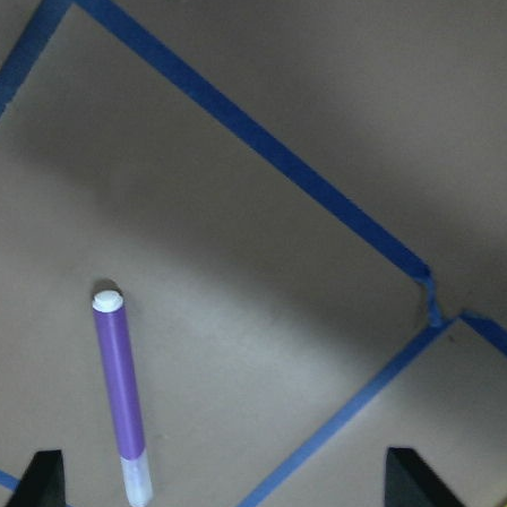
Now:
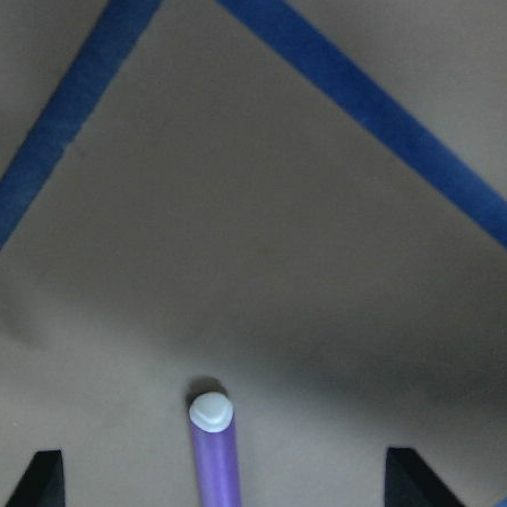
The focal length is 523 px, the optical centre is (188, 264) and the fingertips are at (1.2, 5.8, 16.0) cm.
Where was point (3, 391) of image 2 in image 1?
out of view
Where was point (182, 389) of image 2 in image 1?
[87, 288]
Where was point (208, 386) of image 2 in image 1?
[104, 286]
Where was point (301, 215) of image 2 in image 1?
[160, 154]
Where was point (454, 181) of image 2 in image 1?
[254, 136]
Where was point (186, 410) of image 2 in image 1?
[90, 302]
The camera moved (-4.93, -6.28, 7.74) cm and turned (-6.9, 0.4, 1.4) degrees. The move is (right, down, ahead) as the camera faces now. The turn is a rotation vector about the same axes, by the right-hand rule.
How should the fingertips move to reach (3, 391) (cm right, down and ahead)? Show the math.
Match in image 1: out of view, so can't triangulate
Estimated depth ≈ 18.0 cm
Right of the camera = (x − centre x) × depth ÷ focal length = (3 − 188) × 18.0 ÷ 523 = -6.4 cm
Down from the camera = (y − centre y) × depth ÷ focal length = (391 − 264) × 18.0 ÷ 523 = 4.4 cm
From the fingertips = (right, down, depth) − fingertips = (-6.4, 4.4, 18.0) − (1.2, 5.8, 16.0) = (-7.6, -1.4, 2.0) cm
Is that point where the fingertips would close? no
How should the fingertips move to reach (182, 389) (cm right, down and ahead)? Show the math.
Match in image 1: (87, 288)
Lens distortion: small
Without the rotation = (87, 288) rotated by (6.9, -0.4, -1.4) degrees = (83, 227)
Shift in y = 227 − 389 = -162 px
Pixels from centre = 227 − 264 = -37 px
Depth = (focal length × move down − pixels from centre × move ahead) ÷ shift = (523 × (-6.28) − (-37) × 7.74) ÷ (-162) = (-3284.44 − (-286.38)) ÷ (-162) = -2998.06 ÷ (-162) = 18.5 cm
Right of the camera = (x − centre x) × depth ÷ focal length = (182 − 188) × 18.5 ÷ 523 = -0.2 cm
Down from the camera = (y − centre y) × depth ÷ focal length = (389 − 264) × 18.5 ÷ 523 = 4.4 cm
From the fingertips = (right, down, depth) − fingertips = (-0.2, 4.4, 18.5) − (1.2, 5.8, 16.0) = (-1.4, -1.4, 2.5) cm
Is that point where the fingertips would close? no
